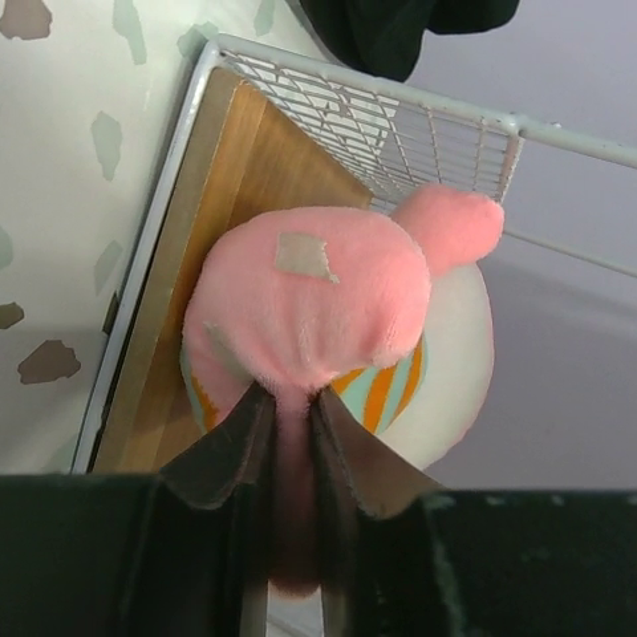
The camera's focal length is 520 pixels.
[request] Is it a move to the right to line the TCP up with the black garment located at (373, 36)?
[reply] yes
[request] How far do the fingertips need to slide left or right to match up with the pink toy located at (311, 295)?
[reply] 0.005 m right
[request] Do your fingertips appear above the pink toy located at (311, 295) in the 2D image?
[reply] no
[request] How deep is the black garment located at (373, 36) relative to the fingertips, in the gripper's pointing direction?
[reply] 0.111 m
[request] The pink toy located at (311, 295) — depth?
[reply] 0.126 m
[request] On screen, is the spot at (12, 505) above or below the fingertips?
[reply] below
